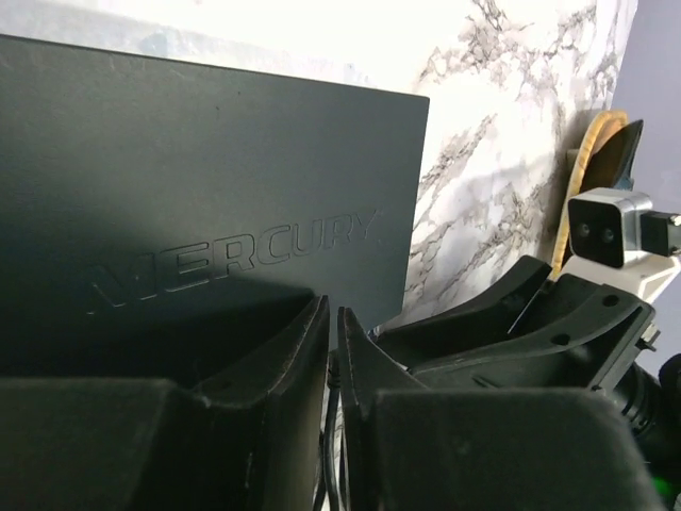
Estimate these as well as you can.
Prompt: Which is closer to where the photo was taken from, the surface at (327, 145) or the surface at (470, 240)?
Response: surface at (327, 145)

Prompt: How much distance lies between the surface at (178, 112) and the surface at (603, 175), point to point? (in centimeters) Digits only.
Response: 45.3

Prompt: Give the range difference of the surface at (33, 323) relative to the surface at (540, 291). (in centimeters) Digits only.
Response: -17.9

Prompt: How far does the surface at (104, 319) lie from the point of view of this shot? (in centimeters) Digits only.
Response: 9.3

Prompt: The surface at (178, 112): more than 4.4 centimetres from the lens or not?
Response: yes

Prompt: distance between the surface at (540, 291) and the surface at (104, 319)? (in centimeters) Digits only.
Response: 24.5

